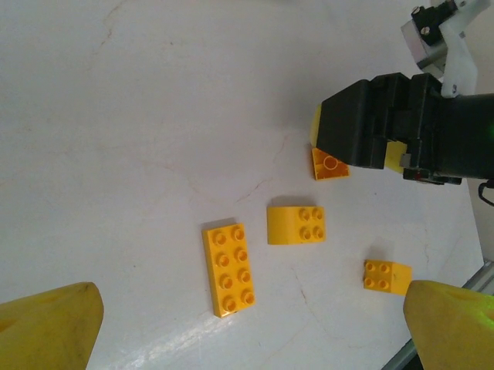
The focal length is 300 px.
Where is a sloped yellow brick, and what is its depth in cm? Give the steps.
Pixel: (297, 223)
Endpoints: (296, 206), (296, 243)
Apparent span = 243 - 206 = 37 px
Physical span ~ 3.1 cm
Distance = focal length * physical span / apparent span = 300 * 3.1 / 37 = 25.1 cm
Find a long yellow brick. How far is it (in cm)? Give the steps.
Pixel: (229, 270)
Endpoints: (222, 227), (235, 311)
Apparent span = sqrt((235 - 222)**2 + (311 - 227)**2) = 85 px
Physical span ~ 6.2 cm
Distance = focal length * physical span / apparent span = 300 * 6.2 / 85 = 21.9 cm
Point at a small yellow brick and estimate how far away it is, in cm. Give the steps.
Pixel: (386, 276)
Endpoints: (384, 291), (389, 261)
Apparent span = sqrt((389 - 384)**2 + (291 - 261)**2) = 30 px
Physical span ~ 3.1 cm
Distance = focal length * physical span / apparent span = 300 * 3.1 / 30 = 31.0 cm
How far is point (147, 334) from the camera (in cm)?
19.4
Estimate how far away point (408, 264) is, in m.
0.387
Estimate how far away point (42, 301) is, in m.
0.078
